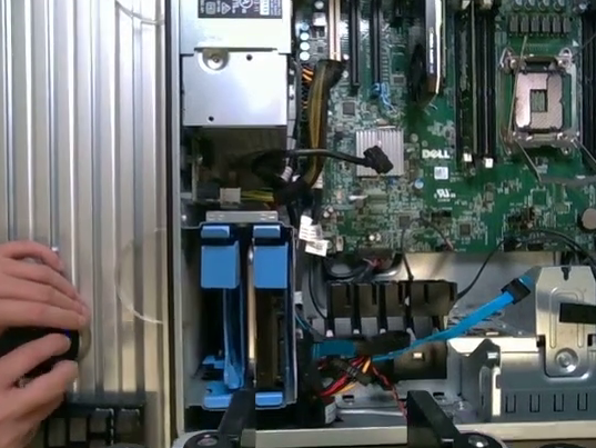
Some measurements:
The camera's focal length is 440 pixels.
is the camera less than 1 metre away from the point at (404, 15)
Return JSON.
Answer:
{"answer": true}
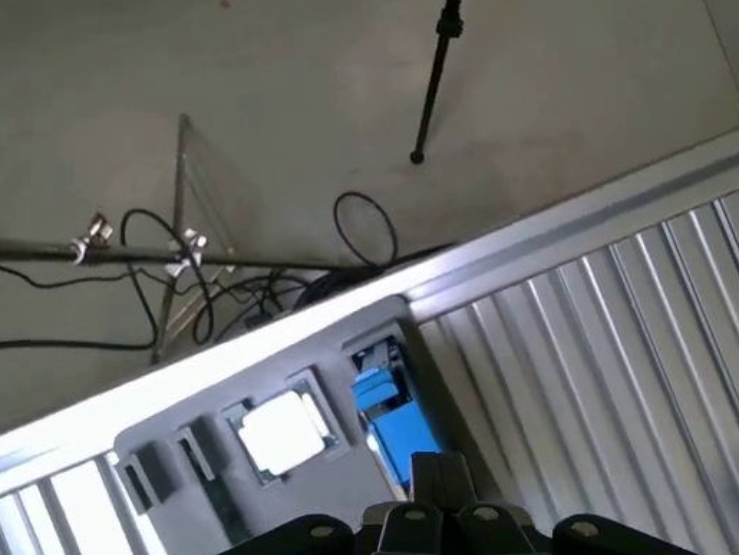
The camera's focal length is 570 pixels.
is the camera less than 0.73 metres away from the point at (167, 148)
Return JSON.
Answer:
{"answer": false}
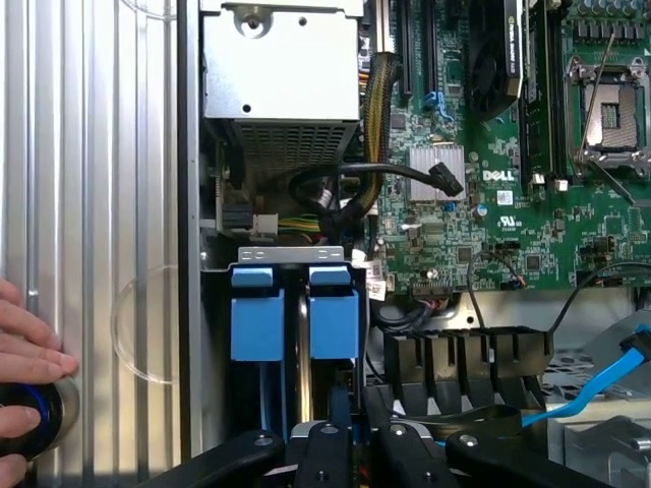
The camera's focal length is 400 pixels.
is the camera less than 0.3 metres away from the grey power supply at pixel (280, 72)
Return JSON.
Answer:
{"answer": true}
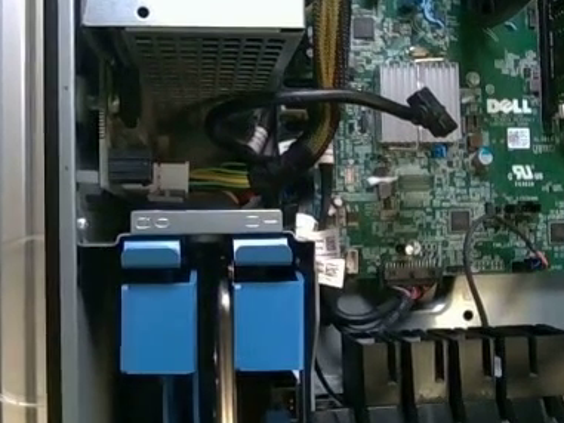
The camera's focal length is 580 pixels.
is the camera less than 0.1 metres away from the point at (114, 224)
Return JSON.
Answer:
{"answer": false}
